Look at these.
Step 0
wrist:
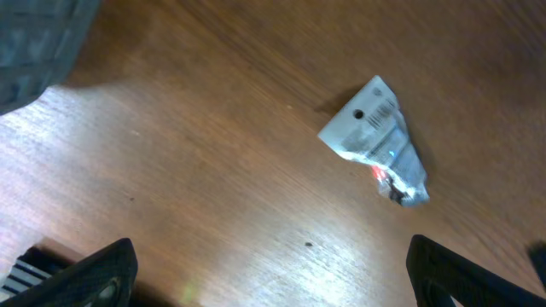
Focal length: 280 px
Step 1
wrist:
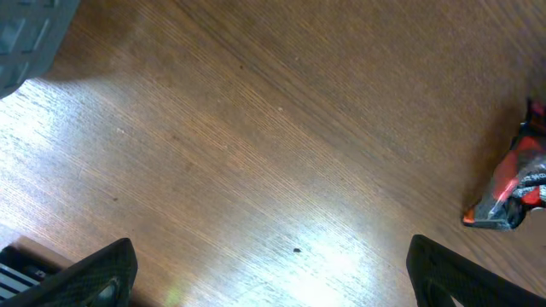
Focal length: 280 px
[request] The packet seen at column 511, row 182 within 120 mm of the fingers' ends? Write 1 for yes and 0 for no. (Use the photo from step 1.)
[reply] 0
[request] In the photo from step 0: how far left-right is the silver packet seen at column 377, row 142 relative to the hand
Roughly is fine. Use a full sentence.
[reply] The side-to-side move that centers the gripper on the silver packet seen at column 377, row 142 is 93 mm right.
